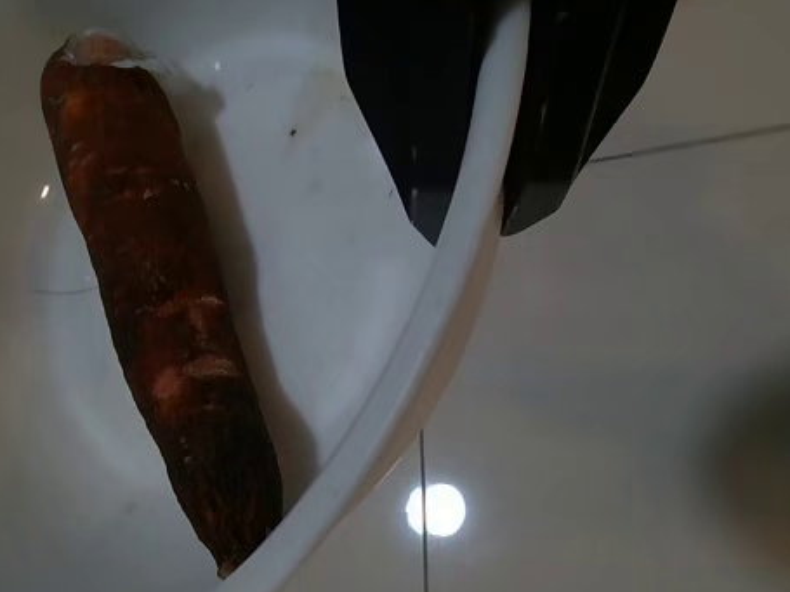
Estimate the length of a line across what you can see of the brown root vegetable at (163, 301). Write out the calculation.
Actual size ≈ 2.1 cm
Opposite edges: (108, 319), (223, 283)
Apparent size = √((223 - 108)² + (319 - 283)²) = 121 px
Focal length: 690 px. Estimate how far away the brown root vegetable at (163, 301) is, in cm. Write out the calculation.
Depth = focal length × actual size / apparent size = 690 × 2.1 / 121 = 12.0 cm
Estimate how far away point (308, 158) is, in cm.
13.4
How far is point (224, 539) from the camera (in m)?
0.101
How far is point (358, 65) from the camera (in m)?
0.073
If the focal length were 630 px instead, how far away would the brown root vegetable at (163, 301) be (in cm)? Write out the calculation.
Depth = focal length × actual size / apparent size = 630 × 2.1 / 121 = 10.9 cm
